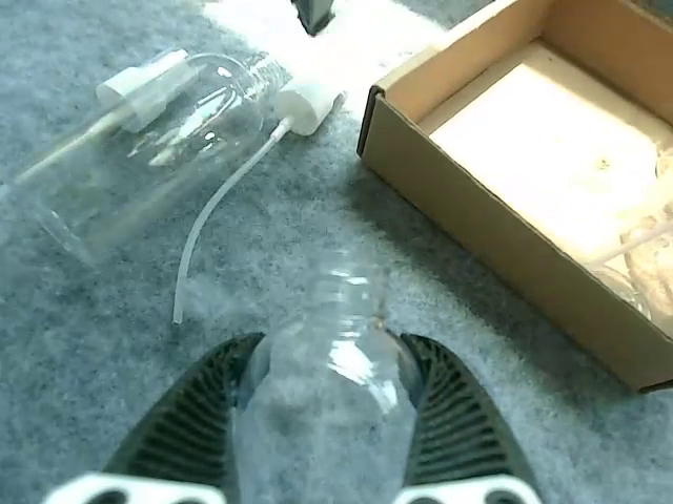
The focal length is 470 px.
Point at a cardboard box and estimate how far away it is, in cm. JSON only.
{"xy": [496, 130], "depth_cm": 23.6}
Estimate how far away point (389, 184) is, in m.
0.210
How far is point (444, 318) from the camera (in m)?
0.184
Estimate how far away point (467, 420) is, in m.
0.090
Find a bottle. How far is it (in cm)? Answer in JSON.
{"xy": [181, 114], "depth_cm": 21.7}
